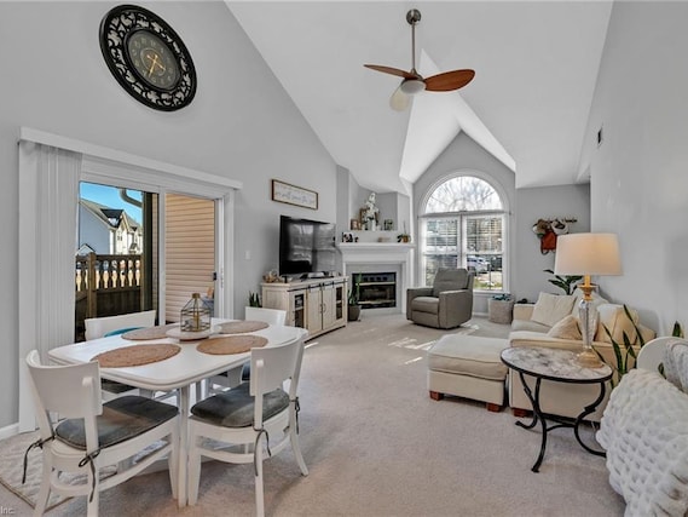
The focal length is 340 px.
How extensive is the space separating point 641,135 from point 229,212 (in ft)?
12.7

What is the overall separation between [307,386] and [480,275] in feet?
15.5

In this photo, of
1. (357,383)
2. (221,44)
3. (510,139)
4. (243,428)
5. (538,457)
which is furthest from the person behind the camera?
(510,139)

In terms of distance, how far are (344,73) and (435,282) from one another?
11.9ft

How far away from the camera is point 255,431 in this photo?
1.59 metres

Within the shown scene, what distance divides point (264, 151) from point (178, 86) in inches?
51.5

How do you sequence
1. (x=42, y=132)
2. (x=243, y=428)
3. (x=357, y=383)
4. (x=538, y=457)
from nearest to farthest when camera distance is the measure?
(x=243, y=428) → (x=538, y=457) → (x=42, y=132) → (x=357, y=383)

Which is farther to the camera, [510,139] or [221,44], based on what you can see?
[510,139]

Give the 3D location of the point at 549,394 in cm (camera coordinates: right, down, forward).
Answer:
(145, 95, 235)

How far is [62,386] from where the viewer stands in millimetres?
1340

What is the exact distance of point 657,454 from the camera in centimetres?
111

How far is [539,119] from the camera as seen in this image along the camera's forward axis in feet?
14.0

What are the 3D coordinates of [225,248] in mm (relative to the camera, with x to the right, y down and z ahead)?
(-1383, -114, 4104)

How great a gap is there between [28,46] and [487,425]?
4.15 meters

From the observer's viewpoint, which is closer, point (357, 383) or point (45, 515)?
point (45, 515)

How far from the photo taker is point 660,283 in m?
2.06

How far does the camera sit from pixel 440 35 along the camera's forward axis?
3.69 metres

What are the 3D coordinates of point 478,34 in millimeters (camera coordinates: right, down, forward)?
(1417, -2351, 3544)

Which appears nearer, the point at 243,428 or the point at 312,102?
the point at 243,428

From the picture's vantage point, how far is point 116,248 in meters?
3.15

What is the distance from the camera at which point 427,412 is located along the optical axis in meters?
2.59

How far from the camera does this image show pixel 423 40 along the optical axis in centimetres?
382

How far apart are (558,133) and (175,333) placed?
493 cm
